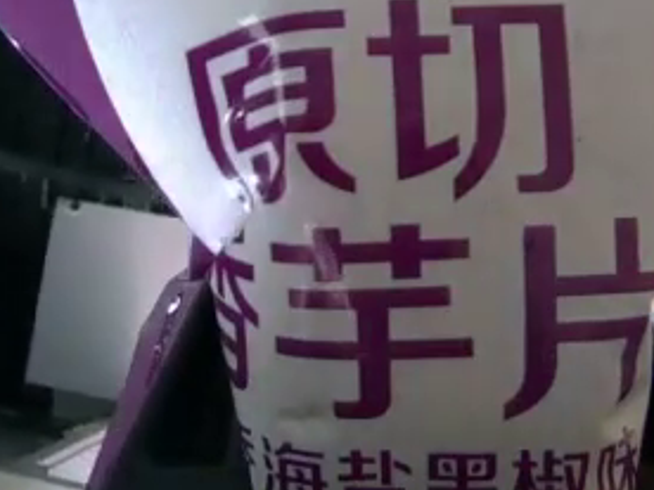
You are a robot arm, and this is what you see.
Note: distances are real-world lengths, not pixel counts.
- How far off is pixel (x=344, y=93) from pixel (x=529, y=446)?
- Straight line: 35 millimetres.
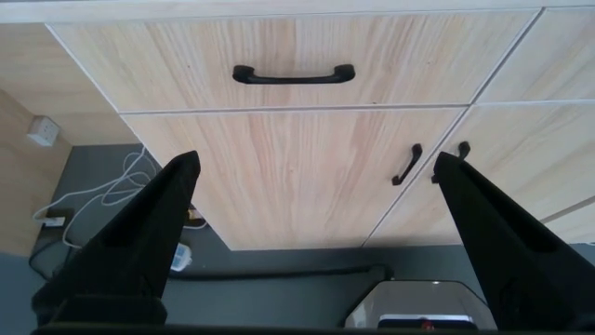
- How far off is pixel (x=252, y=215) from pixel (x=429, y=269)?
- Straight line: 639 millimetres.
